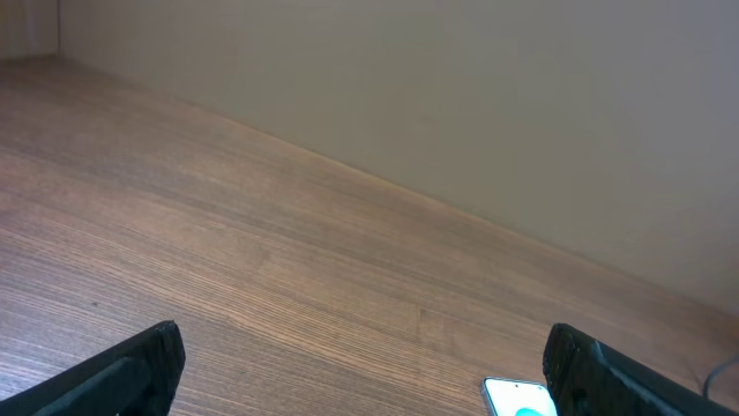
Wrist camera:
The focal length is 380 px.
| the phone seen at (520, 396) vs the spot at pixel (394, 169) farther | The spot at pixel (394, 169). |
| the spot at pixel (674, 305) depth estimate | 62.7 cm. |
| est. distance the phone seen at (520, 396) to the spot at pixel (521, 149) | 38.4 cm. |
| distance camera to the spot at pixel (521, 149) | 58.9 cm. |
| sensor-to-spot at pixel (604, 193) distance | 60.6 cm. |
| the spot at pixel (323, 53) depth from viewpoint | 55.8 cm. |
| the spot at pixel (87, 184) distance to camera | 37.0 cm. |
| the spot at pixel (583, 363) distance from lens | 7.9 cm. |
